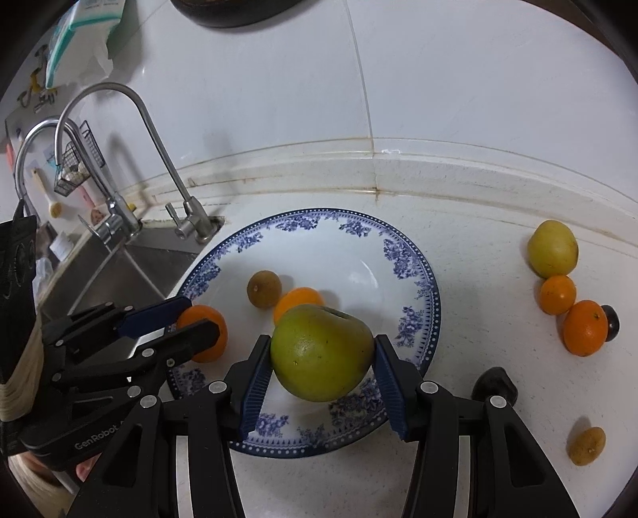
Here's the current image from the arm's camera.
Can you tell whether the brownish-yellow fruit at [264, 285] is broader than 50 millimeters?
(A) Yes
(B) No
B
Which is nearest the camera out of the blue-and-white patterned plate and the dark fruit at [495, 382]?
(A) the dark fruit
(B) the blue-and-white patterned plate
A
what depth is the brownish-yellow fruit at [264, 285] at
(A) 174 millimeters
(B) 339 millimeters
A
